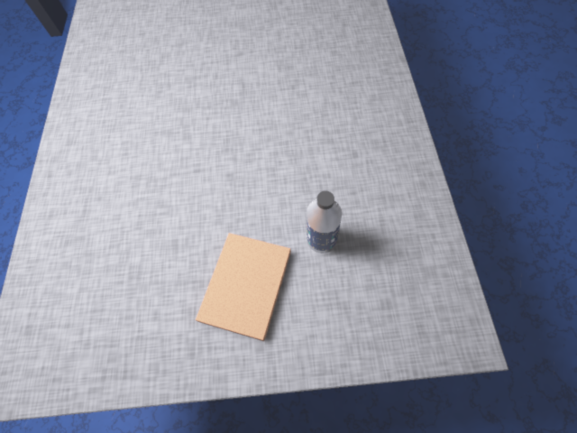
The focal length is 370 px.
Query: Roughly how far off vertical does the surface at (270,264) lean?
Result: about 90 deg
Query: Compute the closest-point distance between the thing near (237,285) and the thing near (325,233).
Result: about 40 mm
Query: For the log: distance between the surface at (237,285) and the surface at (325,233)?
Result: about 208 mm
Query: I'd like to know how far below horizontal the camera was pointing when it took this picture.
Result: about 64 deg
